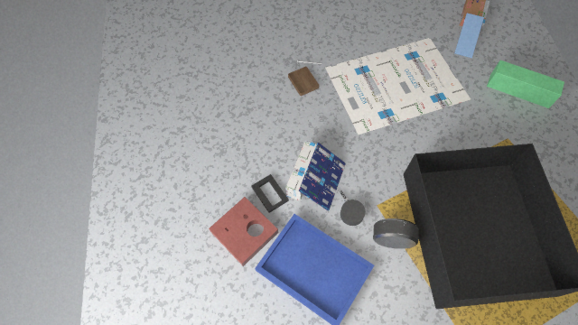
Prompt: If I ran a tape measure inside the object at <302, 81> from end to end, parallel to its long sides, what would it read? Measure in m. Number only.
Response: 0.066

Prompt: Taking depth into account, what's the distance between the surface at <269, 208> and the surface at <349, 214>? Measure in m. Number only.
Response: 0.167

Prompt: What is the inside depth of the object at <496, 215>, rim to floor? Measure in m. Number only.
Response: 0.096

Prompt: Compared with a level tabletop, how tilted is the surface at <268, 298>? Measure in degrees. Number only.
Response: 0

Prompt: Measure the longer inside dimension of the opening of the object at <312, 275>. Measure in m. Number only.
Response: 0.171

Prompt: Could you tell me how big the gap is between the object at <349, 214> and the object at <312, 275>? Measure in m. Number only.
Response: 0.048

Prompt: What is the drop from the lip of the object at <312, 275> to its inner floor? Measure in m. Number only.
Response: 0.013

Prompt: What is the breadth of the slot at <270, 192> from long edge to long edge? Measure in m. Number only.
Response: 0.025

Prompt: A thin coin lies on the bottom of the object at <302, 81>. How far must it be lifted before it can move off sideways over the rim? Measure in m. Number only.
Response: 0.008

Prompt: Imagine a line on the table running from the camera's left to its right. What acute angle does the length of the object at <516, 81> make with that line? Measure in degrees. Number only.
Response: 26

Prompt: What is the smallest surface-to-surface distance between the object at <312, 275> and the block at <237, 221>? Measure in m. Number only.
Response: 0.007

